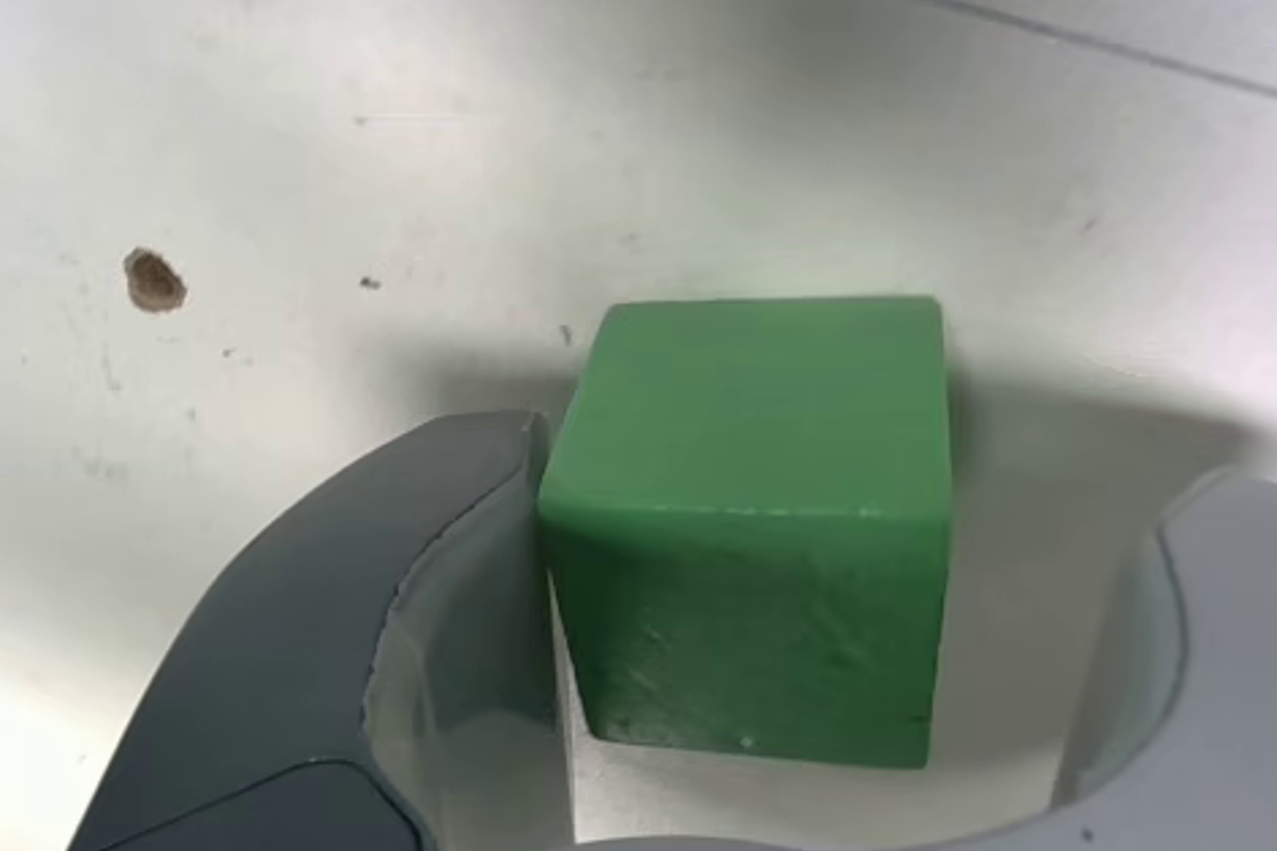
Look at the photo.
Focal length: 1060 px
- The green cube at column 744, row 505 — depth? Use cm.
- Looks like 10.0 centimetres.
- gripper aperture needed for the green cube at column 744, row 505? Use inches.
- That'd be about 1.5 inches.
